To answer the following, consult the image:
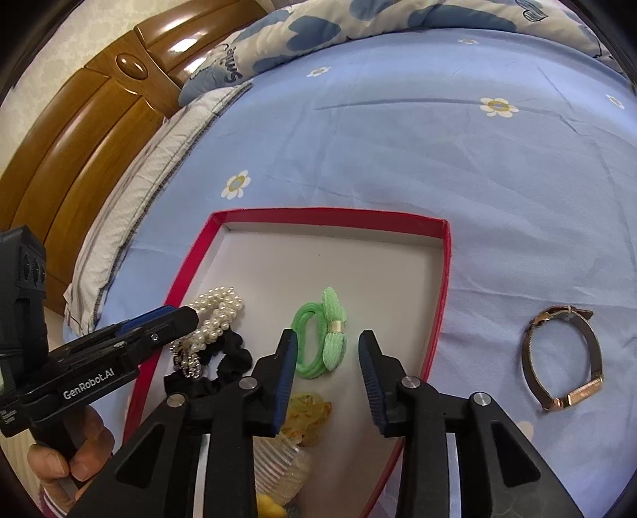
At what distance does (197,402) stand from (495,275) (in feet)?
0.528

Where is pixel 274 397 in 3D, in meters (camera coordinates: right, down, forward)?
(-0.016, 0.041, 0.073)

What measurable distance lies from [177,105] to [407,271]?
104.3 centimetres

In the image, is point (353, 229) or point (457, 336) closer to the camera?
point (457, 336)

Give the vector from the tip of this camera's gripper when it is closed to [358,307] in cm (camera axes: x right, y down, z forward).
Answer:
(2.0, -1.6, 1.8)

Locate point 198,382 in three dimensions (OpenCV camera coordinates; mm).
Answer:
(-90, 77, 146)

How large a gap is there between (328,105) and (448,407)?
1.118 feet

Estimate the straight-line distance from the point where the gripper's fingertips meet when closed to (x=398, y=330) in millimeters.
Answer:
42

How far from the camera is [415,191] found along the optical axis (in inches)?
6.56

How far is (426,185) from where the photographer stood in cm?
16.5

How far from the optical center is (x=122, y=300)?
11.57 inches

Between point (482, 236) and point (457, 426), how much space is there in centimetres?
11.8

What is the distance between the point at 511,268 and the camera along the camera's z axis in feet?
0.382

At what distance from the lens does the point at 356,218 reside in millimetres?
157

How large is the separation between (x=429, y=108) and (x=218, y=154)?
0.323 meters

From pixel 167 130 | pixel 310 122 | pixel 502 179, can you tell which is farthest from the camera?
pixel 167 130

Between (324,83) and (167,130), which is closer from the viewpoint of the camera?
(324,83)

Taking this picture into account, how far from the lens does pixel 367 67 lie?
0.968 feet

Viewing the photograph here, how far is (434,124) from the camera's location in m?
0.187

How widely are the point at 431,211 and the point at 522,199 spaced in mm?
73

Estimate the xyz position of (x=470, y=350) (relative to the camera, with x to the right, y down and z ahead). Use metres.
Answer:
(0.080, 0.041, 0.111)

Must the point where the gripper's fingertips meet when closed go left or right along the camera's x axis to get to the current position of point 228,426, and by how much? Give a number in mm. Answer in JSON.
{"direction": "left", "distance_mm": 28}

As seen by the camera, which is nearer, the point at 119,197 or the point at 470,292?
the point at 470,292

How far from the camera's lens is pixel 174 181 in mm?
389

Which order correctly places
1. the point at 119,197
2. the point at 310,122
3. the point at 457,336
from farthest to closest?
the point at 119,197, the point at 310,122, the point at 457,336

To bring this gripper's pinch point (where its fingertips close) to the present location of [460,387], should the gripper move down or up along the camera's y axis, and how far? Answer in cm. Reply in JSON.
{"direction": "down", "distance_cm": 2.3}

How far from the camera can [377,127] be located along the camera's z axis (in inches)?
8.44
